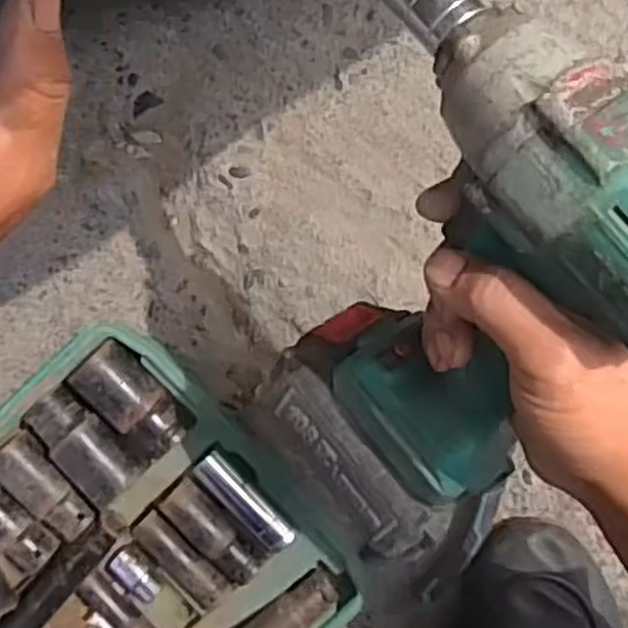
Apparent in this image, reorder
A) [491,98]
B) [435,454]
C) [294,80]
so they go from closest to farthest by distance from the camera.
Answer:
[491,98]
[435,454]
[294,80]

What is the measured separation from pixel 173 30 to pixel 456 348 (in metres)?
0.32

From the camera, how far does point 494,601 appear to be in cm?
54.0

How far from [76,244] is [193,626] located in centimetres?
26.9

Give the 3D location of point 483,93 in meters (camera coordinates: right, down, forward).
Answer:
(0.055, -0.072, 0.259)

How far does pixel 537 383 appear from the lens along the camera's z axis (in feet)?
0.92

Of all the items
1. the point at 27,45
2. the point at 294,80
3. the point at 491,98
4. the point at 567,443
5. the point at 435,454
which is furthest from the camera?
the point at 294,80

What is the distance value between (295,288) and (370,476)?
189 millimetres

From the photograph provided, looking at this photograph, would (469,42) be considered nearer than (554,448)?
Yes

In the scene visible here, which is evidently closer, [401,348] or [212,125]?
[401,348]

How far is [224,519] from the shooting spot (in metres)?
0.55

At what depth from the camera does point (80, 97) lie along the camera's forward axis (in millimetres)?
530

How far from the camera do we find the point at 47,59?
0.23 meters

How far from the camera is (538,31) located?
0.26 meters

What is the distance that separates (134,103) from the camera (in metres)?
0.53

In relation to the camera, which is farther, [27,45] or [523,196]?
[523,196]

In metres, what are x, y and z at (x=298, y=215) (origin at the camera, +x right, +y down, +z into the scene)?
(-0.011, -0.067, 0.542)

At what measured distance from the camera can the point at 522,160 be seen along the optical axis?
25.5cm

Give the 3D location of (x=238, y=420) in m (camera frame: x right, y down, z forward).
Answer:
(-0.051, 0.071, 0.562)

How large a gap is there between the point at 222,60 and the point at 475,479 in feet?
1.03

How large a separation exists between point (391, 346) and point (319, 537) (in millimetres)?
220

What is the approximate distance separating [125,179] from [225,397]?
0.16 meters

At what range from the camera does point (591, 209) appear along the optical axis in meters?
0.25
